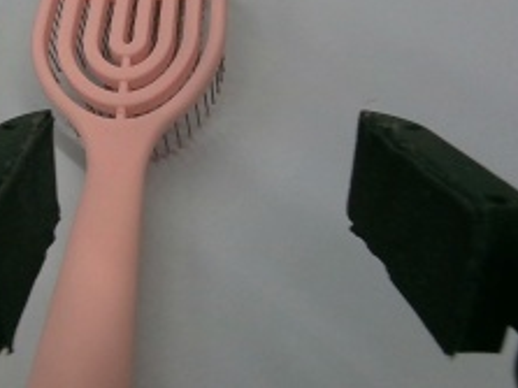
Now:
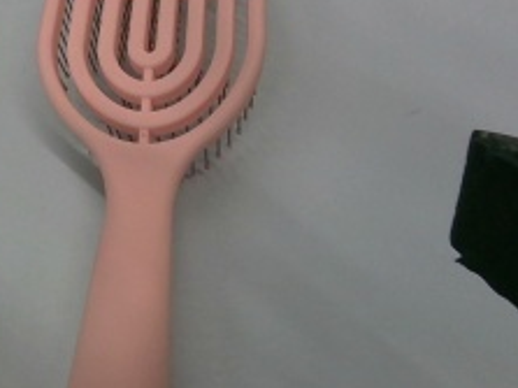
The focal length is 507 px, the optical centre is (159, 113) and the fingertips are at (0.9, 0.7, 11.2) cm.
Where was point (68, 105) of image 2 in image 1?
[58, 91]
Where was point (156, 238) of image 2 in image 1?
[127, 194]
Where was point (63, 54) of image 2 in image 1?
[54, 47]
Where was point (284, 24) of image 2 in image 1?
[253, 27]
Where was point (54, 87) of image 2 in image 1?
[46, 75]
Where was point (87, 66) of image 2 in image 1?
[74, 56]
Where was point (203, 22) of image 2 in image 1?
[173, 18]
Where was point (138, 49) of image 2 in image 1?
[118, 41]
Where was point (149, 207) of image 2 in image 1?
[123, 169]
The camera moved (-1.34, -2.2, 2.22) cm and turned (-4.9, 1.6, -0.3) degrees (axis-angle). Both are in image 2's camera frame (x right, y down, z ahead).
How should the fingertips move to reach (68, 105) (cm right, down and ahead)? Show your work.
In image 1: (58, 91)
Lens distortion: small
With the camera's turn undone = (58, 91) rotated by (4.9, -1.6, 0.3) degrees = (43, 46)
Parallax in y = 46 - 105 = -59 px
Pixels from centre = 46 - 113 = -67 px
Depth = (focal length * move down - pixels from centre * move ahead) / parallax = (507 * (-2.2) - (-67) * 2.22) / (-59) = (-1115.4 - (-148.74)) / (-59) = -966.66 / (-59) = 16.4 cm
Right of the camera = (x - centre x) * depth / focal length = (68 - 159) * 16.4 / 507 = -2.9 cm
Down from the camera = (y - centre y) * depth / focal length = (105 - 113) * 16.4 / 507 = -0.3 cm
From the fingertips = (right, down, depth) - fingertips = (-2.9, -0.3, 16.4) - (0.9, 0.7, 11.2) = (-3.8, -1.0, 5.2) cm
Is that point where the fingertips would close? no
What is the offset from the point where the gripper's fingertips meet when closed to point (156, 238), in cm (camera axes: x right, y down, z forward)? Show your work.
In image 1: (127, 194)
Lens distortion: small
With the camera's turn undone = (127, 194) rotated by (4.9, -1.6, 0.3) degrees = (113, 150)
Parallax in y = 150 - 238 = -88 px
Pixels from centre = 150 - 113 = 37 px
Depth = (focal length * move down - pixels from centre * move ahead) / parallax = (507 * (-2.2) - 37 * 2.22) / (-88) = (-1115.4 - 82.14) / (-88) = -1197.54 / (-88) = 13.6 cm
Right of the camera = (x - centre x) * depth / focal length = (156 - 159) * 13.6 / 507 = -0.1 cm
Down from the camera = (y - centre y) * depth / focal length = (238 - 113) * 13.6 / 507 = 3.4 cm
From the fingertips = (right, down, depth) - fingertips = (-0.1, 3.4, 13.6) - (0.9, 0.7, 11.2) = (-1.0, 2.7, 2.4) cm
Is that point where the fingertips would close? no
